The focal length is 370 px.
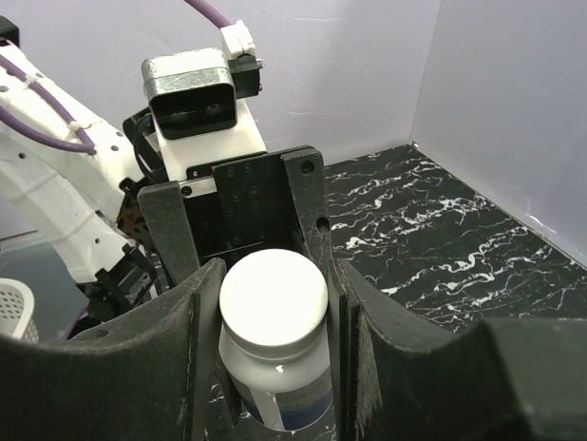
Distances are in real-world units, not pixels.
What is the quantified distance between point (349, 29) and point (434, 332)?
0.813 metres

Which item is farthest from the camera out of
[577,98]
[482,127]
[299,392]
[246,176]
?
[482,127]

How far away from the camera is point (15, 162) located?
15.10 inches

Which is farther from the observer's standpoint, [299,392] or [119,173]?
[119,173]

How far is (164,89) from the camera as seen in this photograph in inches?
6.81

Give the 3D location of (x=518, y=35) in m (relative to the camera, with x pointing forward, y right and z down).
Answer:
(0.706, 0.430, -0.354)

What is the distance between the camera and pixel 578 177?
2.218 ft

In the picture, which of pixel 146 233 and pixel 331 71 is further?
pixel 331 71

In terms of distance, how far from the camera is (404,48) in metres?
0.856

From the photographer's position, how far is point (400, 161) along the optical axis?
94.2cm

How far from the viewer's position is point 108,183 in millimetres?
318

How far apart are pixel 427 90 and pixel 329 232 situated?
0.862 m

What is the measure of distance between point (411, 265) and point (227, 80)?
569mm

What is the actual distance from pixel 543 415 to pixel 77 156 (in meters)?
0.362

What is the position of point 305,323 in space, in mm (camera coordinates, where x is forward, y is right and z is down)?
(126, 4, 35)

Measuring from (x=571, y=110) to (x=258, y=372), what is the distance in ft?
2.542

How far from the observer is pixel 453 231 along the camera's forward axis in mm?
743

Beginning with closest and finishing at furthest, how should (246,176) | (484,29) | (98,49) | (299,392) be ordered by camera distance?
(299,392), (246,176), (98,49), (484,29)

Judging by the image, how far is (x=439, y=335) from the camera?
0.070 meters

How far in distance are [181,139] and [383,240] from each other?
56.4 cm

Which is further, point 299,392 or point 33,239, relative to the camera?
point 33,239

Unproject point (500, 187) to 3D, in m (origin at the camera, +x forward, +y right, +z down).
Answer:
(0.825, 0.462, -0.073)

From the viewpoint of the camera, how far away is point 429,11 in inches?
32.54
